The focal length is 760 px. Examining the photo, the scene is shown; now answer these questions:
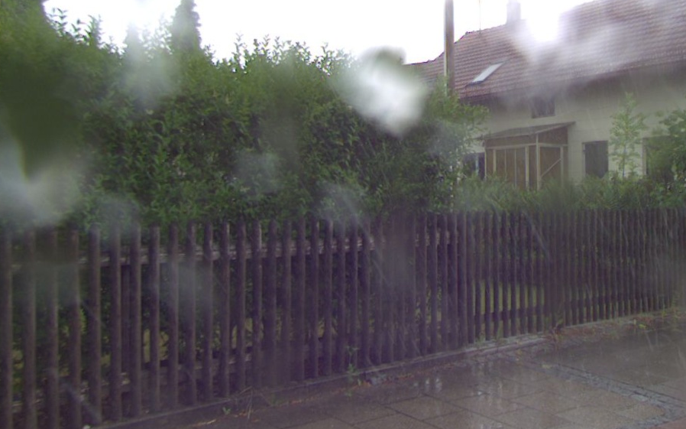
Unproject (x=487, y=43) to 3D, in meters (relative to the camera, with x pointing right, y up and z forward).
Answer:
(5.21, 5.90, 26.67)

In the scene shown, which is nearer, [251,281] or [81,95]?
[81,95]

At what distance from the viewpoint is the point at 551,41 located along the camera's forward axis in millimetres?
22794

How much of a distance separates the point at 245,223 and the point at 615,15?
19934 millimetres

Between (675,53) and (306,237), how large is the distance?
48.7ft

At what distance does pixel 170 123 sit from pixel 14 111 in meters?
0.84

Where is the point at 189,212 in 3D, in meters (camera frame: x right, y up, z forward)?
(-0.88, 0.01, 4.46)

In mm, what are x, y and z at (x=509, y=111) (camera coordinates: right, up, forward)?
(4982, 2956, 22173)

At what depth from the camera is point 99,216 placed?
429 cm

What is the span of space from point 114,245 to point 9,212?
0.57 m

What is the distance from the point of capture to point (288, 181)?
5.63 meters

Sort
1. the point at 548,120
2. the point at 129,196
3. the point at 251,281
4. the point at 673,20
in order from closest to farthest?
the point at 129,196, the point at 251,281, the point at 673,20, the point at 548,120

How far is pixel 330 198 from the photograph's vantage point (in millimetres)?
5141

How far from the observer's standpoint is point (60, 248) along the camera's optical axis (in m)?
4.11

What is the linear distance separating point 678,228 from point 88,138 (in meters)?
5.88

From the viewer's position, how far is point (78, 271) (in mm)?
4016

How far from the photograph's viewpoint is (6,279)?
3.93m

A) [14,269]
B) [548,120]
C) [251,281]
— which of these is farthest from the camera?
[548,120]

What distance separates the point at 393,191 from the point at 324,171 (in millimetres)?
568

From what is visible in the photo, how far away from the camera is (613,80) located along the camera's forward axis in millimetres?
19028

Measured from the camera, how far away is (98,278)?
14.2ft

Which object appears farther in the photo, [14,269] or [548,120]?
[548,120]

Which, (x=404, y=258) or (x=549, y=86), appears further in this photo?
(x=549, y=86)
